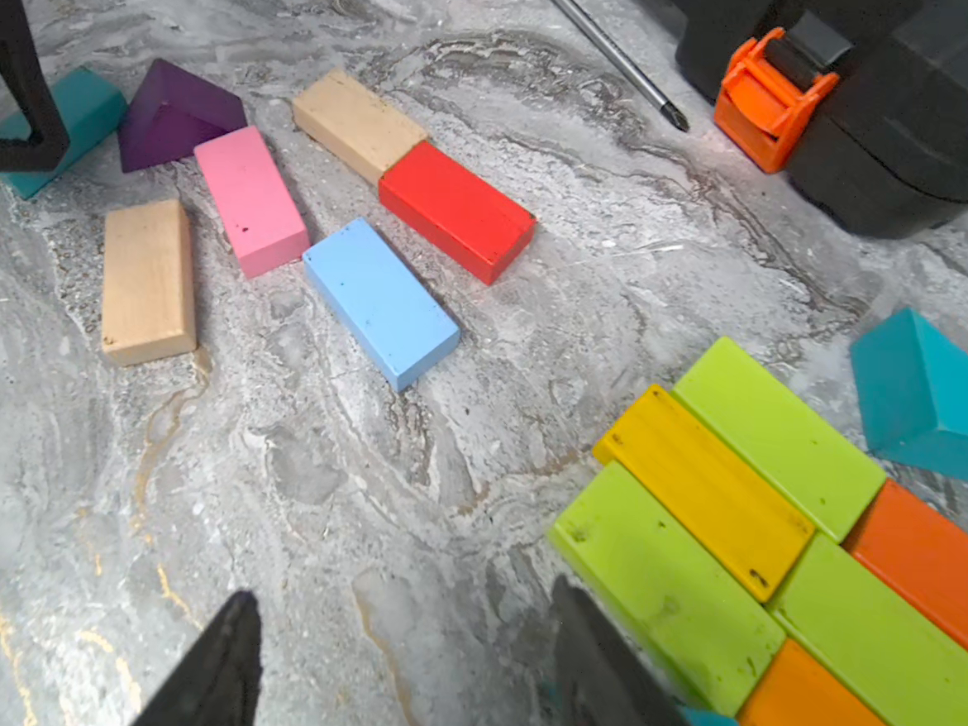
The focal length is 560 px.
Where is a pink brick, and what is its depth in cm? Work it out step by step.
Location: (250, 199)
Opposite edges: (219, 214), (286, 187)
Apparent size = √((286 − 219)² + (214 − 187)²) = 72 px
True size ≈ 2.8 cm
Depth = focal length × true size ÷ apparent size = 560 × 2.8 ÷ 72 = 21.8 cm
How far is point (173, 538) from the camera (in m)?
0.18
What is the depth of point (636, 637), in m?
0.16
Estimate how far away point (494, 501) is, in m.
0.18
